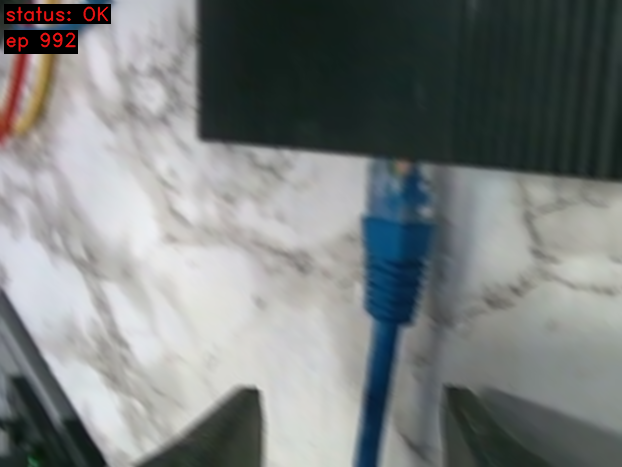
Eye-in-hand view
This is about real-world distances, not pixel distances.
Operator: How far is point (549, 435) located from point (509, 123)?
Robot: 6.4 cm
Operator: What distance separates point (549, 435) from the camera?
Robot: 13.0 cm
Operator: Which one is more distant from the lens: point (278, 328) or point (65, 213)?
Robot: Point (65, 213)
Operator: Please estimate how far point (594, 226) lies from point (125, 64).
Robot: 22.4 cm
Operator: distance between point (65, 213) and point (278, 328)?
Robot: 20.9 cm
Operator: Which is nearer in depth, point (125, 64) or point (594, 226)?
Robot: Point (594, 226)
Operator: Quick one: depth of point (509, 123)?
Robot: 10.2 cm
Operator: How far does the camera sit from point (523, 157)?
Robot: 10.1 cm
